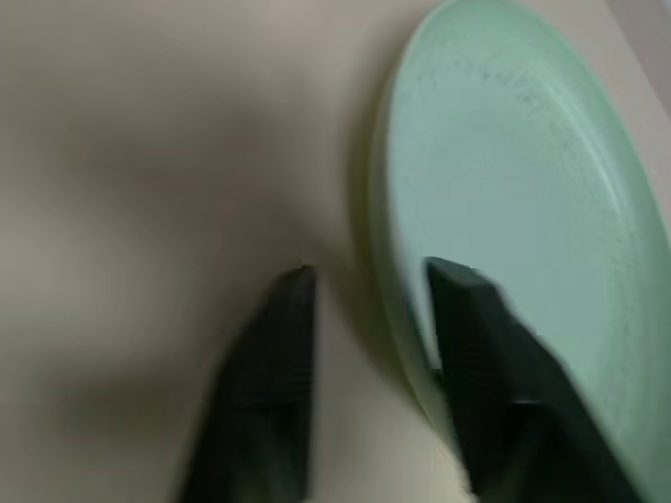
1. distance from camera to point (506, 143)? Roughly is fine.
18 centimetres.
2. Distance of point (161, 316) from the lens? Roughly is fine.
9 centimetres.
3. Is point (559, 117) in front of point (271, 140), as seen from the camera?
No.
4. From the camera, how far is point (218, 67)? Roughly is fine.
11 centimetres.
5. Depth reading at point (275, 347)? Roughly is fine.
7 centimetres.
